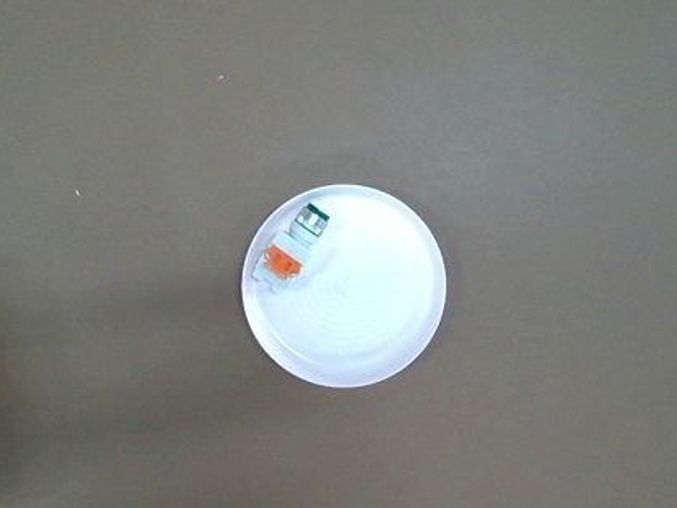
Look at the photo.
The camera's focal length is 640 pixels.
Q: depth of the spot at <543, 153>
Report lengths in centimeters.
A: 58.3 centimeters
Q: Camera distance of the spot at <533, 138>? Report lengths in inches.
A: 22.9 inches
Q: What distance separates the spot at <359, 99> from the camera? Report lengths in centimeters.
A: 58.1 centimeters
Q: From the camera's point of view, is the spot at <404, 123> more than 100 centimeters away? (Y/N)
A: N
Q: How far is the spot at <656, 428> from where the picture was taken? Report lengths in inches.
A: 23.5 inches
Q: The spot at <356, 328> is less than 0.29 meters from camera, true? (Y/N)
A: N
